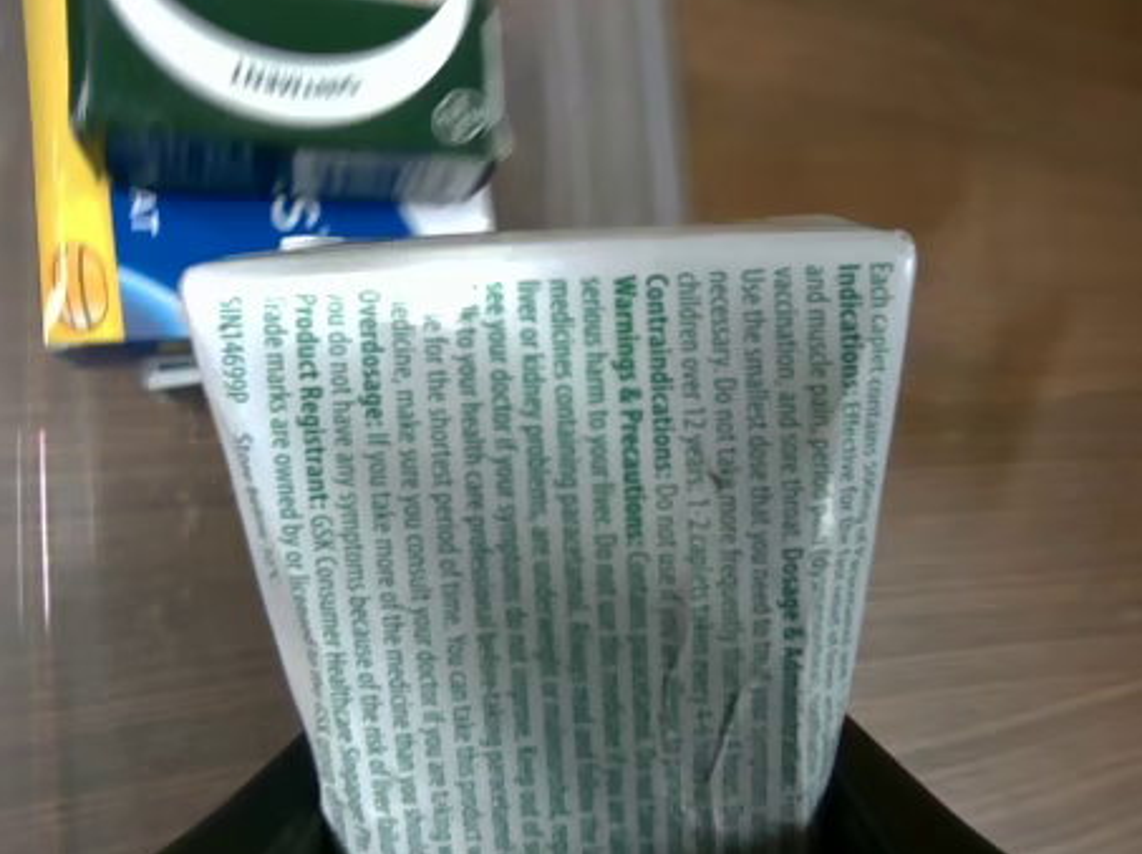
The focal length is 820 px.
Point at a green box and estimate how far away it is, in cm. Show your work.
Location: (298, 74)
Edges: (74, 80), (500, 80)
Size in the image = 500 - 74 = 426 px
True size ≈ 6.7 cm
Depth = focal length × true size / size in the image = 820 × 6.7 / 426 = 12.9 cm
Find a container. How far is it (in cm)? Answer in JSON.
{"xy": [41, 706], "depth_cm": 19.0}
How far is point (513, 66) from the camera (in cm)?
25.8
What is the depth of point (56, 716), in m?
0.19
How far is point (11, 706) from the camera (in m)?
0.19
